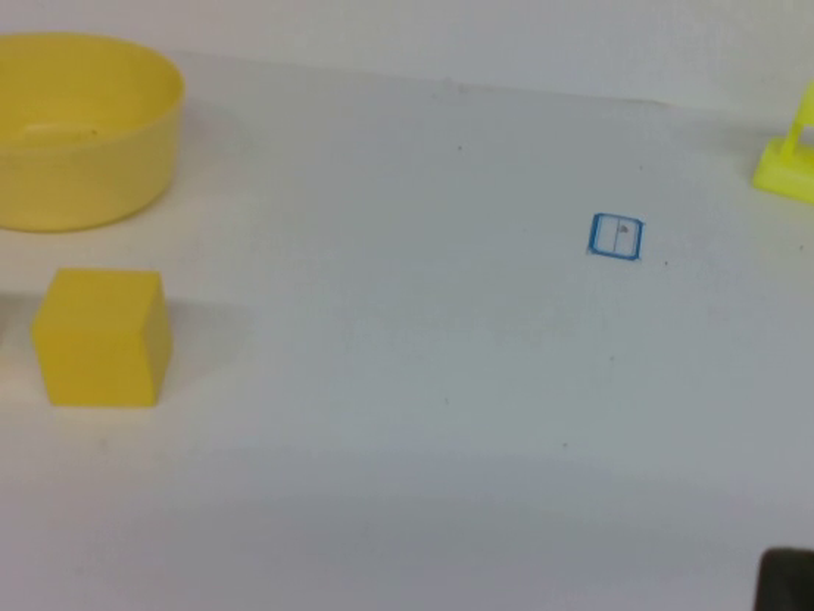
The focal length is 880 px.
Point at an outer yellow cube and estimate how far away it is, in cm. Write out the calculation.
Location: (102, 336)
Edge pixels: (33, 337), (171, 337)
Span in pixels = 171 - 33 = 138 px
Physical span ≈ 5.1 cm
Distance = focal length · physical span / span in pixels = 880 · 5.1 / 138 = 32.5 cm
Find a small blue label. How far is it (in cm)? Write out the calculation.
Location: (617, 237)
Edge pixels: (590, 231), (641, 240)
Span in pixels = √((641 - 590)² + (240 - 231)²) = 52 px
Physical span ≈ 2.6 cm
Distance = focal length · physical span / span in pixels = 880 · 2.6 / 52 = 44.0 cm
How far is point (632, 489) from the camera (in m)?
0.326
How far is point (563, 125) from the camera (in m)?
0.538
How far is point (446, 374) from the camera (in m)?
0.362
